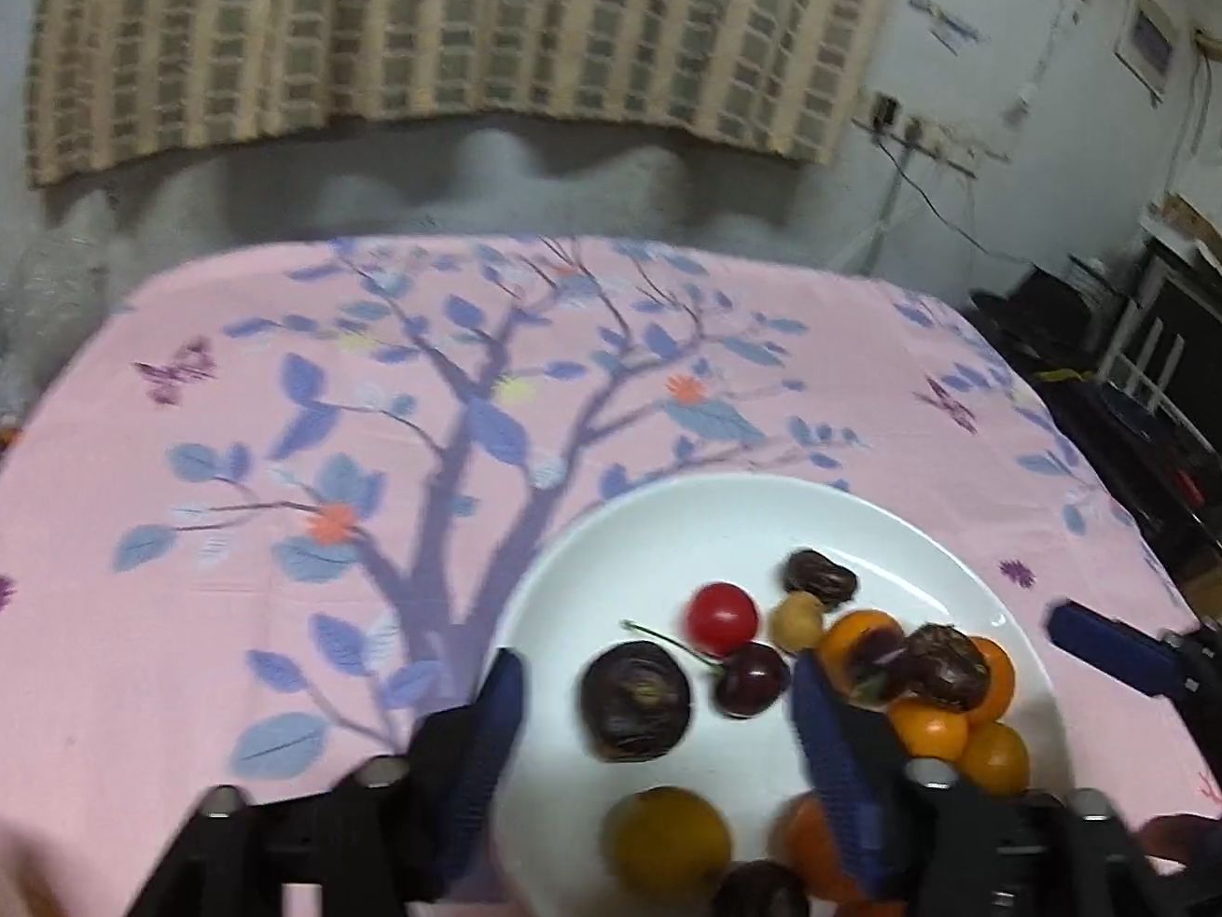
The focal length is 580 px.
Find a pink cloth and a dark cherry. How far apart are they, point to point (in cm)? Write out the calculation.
Pink cloth: at (298, 455), depth ≈ 25.9 cm
Dark cherry: at (754, 673), depth ≈ 20.6 cm
Difference in the image plane ≈ 24.2 cm
Depth difference = 25.9 − 20.6 = 5.3 cm
Distance = √(difference in the image plane² + depth difference²) = √(24.2² + 5.3²) = 24.8 cm
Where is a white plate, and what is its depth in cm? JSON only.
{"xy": [634, 560], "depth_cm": 24.5}
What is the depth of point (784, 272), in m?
0.554
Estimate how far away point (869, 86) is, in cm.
76.2
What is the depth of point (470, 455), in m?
0.290
